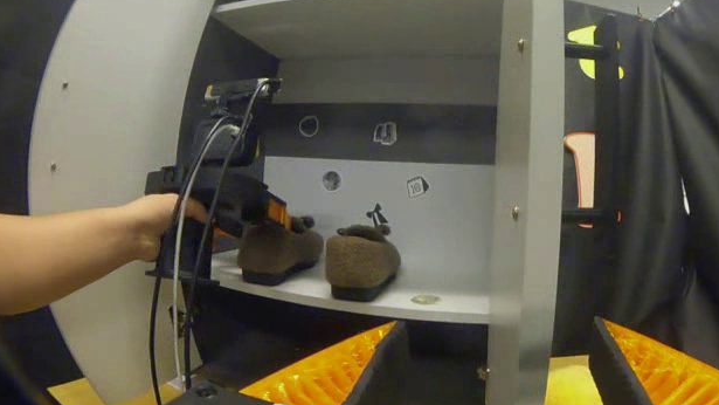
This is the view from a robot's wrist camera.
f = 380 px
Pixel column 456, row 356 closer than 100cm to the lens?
Yes.
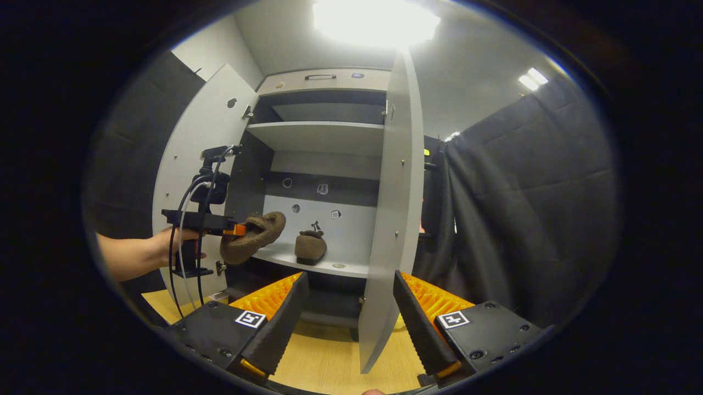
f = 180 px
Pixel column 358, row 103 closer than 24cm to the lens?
No.
